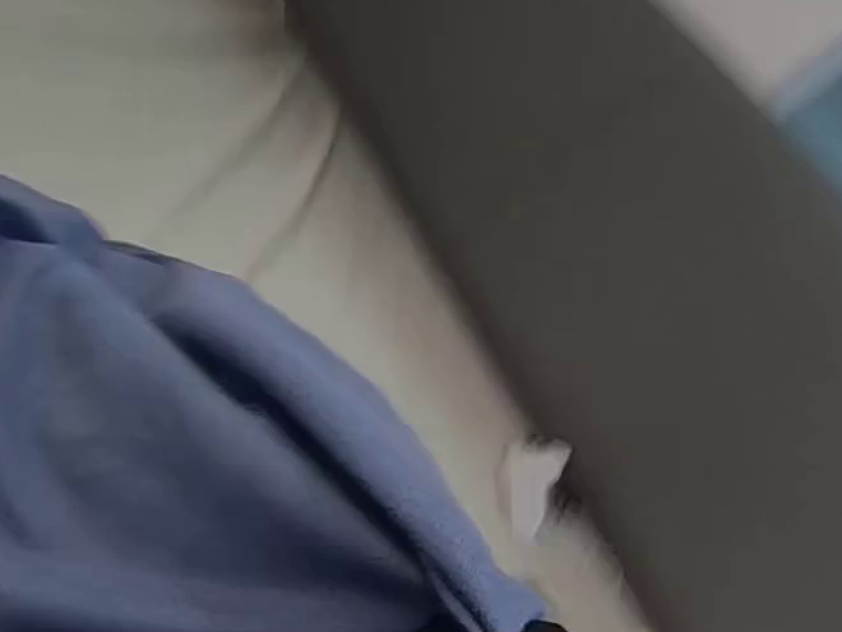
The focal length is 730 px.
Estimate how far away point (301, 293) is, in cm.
59.4
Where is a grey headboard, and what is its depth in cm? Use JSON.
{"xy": [804, 475], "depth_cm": 71.6}
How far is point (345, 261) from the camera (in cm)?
72.8
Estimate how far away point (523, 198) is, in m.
0.932
